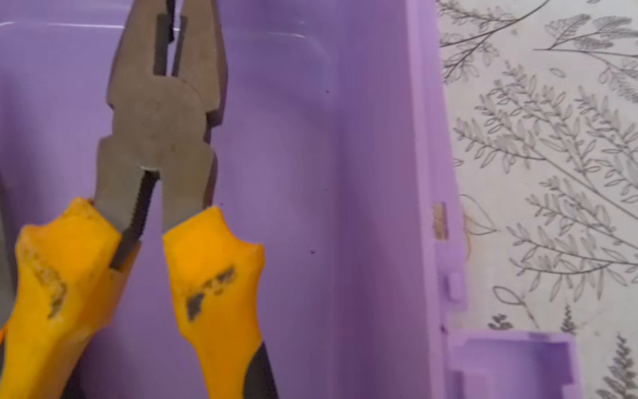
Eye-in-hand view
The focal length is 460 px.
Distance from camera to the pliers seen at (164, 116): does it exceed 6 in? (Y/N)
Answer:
N
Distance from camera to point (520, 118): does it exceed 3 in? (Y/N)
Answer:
Y
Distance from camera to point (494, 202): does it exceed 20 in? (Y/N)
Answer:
N
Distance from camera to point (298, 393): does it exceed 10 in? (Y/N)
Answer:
N
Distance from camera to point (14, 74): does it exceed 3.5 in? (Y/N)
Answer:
Y
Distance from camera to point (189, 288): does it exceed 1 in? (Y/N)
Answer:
Y
